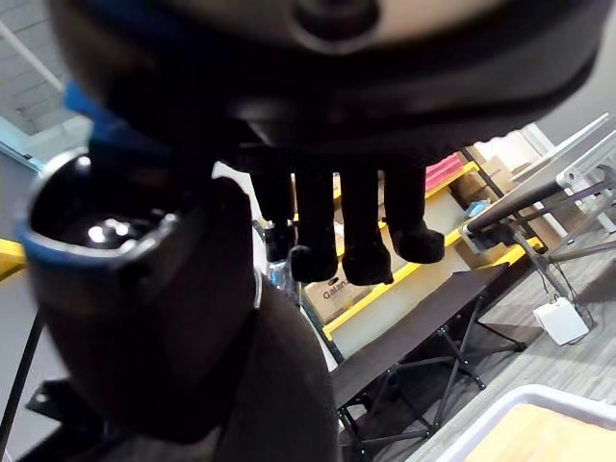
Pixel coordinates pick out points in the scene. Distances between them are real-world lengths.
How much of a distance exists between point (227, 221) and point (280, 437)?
0.06 m

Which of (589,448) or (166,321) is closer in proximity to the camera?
(166,321)

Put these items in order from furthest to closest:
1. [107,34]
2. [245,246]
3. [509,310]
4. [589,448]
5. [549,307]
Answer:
[509,310] > [549,307] > [589,448] > [245,246] > [107,34]

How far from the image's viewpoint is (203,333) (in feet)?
0.20

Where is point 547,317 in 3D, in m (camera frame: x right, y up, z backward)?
(1.128, -0.371, -1.388)

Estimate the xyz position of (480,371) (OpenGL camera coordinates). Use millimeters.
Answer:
(938, -734, -1623)

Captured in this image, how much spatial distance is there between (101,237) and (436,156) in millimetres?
73

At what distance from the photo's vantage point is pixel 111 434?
0.221 ft

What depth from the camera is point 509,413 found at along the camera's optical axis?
1.387 feet

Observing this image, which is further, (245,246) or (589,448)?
(589,448)

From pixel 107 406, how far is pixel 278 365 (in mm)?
38

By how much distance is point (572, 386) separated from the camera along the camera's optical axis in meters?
1.13

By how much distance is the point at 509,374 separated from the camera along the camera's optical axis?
4.726ft

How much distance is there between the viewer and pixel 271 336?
7.6 cm

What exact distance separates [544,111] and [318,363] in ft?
0.27

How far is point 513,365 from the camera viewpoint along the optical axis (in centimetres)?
148.0

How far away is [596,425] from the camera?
1.062 ft

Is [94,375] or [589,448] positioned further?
[589,448]

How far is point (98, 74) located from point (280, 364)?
72mm

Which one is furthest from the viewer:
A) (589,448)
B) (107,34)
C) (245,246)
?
(589,448)

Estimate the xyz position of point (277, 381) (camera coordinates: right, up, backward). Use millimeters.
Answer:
(-9, -36, -75)

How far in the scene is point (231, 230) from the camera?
0.06 metres

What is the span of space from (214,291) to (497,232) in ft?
5.76
